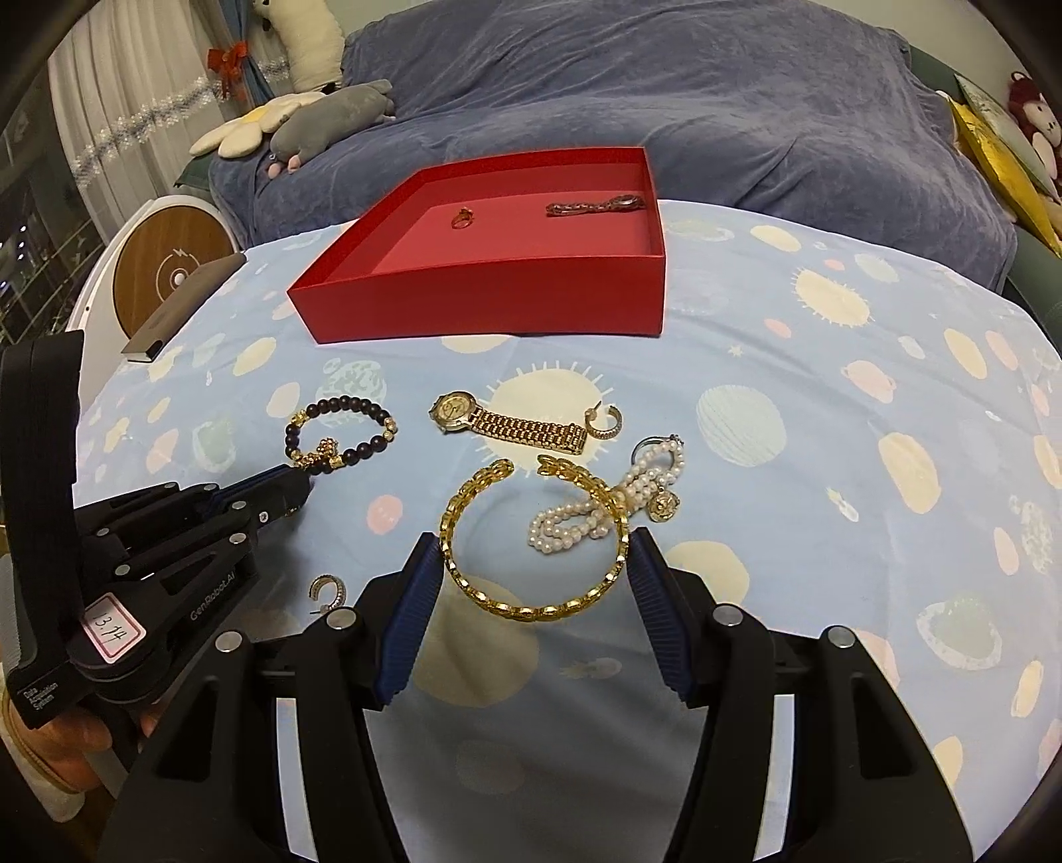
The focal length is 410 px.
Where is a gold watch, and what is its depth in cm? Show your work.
Pixel: (455, 411)
Opposite edges: (431, 407), (586, 434)
Size in pixels = √((586 - 431)² + (434 - 407)²) = 157 px
Physical size ≈ 7.8 cm
Distance from the camera = focal length × physical size / size in pixels = 410 × 7.8 / 157 = 20.4 cm
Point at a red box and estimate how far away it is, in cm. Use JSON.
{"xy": [522, 271], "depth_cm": 19.7}
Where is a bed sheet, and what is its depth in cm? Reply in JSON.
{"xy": [864, 411], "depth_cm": 16.6}
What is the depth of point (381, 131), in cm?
84.0
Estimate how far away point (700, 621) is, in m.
0.08
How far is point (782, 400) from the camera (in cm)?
18.0
